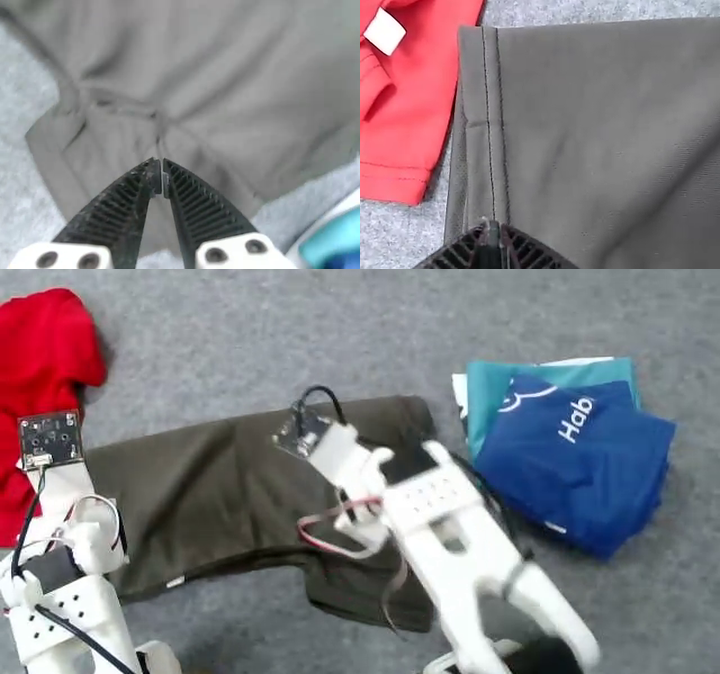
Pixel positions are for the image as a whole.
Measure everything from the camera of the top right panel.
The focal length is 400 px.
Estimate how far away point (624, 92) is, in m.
0.189
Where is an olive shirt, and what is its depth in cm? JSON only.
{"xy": [638, 178], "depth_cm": 18.1}
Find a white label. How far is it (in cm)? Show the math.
Pixel: (384, 32)
Endpoints: (370, 21), (398, 43)
Apparent span = √((398 - 370)² + (43 - 21)²) = 36 px
True span ≈ 1.7 cm
Depth = focal length · true span / apparent span = 400 · 1.7 / 36 = 18.9 cm
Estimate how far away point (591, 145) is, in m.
0.188
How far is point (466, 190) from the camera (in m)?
0.193
